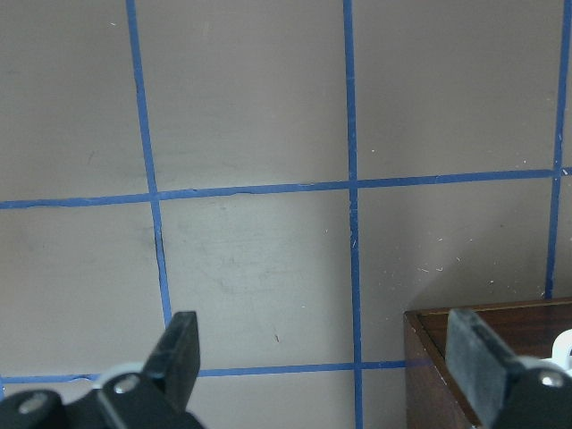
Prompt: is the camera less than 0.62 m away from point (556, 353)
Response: Yes

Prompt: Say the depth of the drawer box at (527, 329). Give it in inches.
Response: About 18.0 in

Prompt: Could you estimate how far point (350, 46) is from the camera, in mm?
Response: About 467 mm

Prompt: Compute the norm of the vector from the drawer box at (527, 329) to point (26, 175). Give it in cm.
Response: About 60.5 cm

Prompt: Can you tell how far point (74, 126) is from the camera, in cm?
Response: About 48.8 cm

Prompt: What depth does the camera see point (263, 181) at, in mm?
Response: About 498 mm

